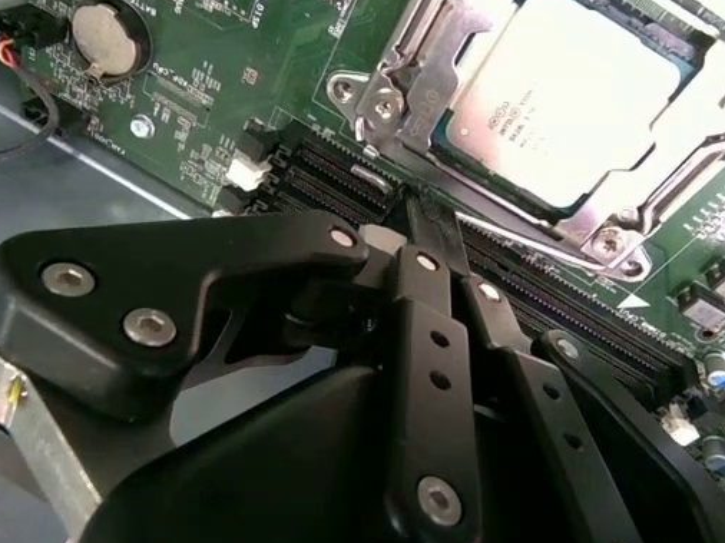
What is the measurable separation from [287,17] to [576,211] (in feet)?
0.30

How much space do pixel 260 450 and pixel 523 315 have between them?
0.12 meters

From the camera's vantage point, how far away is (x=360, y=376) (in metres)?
0.09

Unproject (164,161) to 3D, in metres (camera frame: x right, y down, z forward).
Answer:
(-0.065, -0.036, 0.187)

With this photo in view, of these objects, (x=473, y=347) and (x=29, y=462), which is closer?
(x=29, y=462)

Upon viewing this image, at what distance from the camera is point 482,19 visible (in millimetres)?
126

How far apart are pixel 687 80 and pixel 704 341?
3.28 inches

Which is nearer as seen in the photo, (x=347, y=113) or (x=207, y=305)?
(x=207, y=305)

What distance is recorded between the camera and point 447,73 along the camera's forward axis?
0.444 ft

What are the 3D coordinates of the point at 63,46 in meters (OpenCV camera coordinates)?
(-0.091, -0.069, 0.174)

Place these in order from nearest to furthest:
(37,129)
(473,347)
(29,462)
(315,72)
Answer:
(29,462)
(473,347)
(315,72)
(37,129)

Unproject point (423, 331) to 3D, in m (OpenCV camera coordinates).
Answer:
(0.010, 0.010, 0.095)

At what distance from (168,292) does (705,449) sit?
0.18 m

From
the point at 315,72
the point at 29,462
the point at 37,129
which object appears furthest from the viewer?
the point at 37,129

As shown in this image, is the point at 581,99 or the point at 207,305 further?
the point at 581,99

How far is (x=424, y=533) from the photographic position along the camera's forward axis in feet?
0.20

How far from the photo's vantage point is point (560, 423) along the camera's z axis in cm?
8.8

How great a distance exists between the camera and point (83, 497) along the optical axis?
6.6cm

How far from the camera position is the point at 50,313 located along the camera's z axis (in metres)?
0.07

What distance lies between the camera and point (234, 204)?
165mm

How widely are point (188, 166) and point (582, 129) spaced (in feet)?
0.40

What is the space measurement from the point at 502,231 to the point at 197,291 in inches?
4.03

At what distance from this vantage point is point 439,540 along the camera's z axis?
0.06 meters
